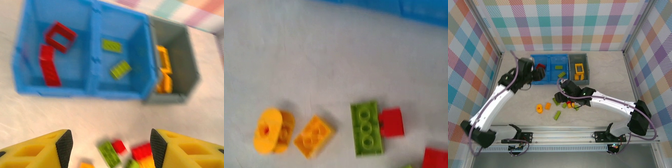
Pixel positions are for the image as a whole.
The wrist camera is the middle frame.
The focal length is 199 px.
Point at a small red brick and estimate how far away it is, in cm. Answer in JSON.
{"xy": [390, 122], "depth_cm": 21.5}
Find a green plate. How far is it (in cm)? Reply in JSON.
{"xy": [366, 128], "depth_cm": 23.4}
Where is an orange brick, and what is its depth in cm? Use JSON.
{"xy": [313, 135], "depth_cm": 25.3}
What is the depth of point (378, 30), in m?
0.271
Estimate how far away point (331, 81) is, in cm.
28.1
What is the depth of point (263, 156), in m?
0.297
